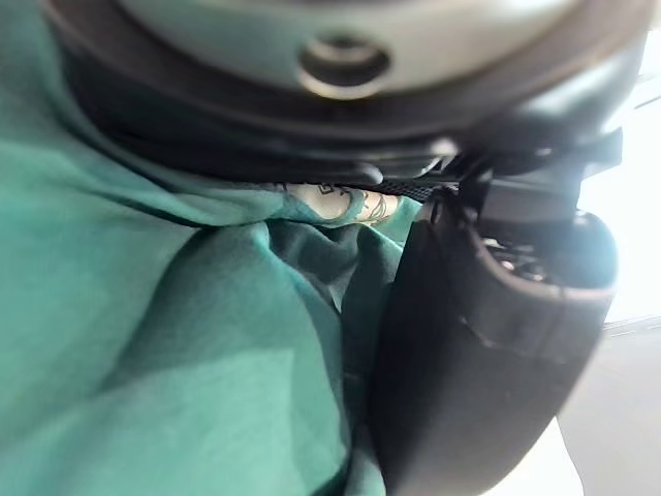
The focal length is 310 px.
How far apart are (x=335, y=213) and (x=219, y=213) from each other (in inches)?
1.23

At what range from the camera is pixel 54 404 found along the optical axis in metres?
0.045

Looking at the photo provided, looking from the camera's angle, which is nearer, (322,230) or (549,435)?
(322,230)

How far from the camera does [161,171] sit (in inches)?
2.44

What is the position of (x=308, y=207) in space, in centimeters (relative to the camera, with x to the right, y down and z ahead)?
(-0.9, -1.5, 8.0)

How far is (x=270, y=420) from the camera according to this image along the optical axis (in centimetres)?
5.6

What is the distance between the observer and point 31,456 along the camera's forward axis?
0.041m

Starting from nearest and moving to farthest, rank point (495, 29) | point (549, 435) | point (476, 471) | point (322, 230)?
1. point (495, 29)
2. point (476, 471)
3. point (322, 230)
4. point (549, 435)

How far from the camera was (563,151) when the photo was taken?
50 millimetres

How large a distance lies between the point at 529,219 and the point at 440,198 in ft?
0.052

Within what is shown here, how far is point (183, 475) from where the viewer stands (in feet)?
0.158

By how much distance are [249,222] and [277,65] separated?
3.6cm

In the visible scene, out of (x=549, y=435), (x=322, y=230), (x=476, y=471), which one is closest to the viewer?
(x=476, y=471)

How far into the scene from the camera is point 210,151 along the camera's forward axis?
0.058 metres

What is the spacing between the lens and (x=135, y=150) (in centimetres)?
5.8

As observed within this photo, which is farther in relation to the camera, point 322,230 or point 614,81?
point 322,230

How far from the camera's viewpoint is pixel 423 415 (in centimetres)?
5.7

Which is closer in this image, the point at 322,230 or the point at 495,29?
the point at 495,29

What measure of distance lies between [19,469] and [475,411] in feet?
0.223

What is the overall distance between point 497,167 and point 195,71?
0.049 m

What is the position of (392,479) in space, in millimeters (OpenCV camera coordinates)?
(10, 45, 65)

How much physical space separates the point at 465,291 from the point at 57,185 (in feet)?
0.227

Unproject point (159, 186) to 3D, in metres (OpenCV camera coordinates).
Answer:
(-0.037, -0.016, 0.063)
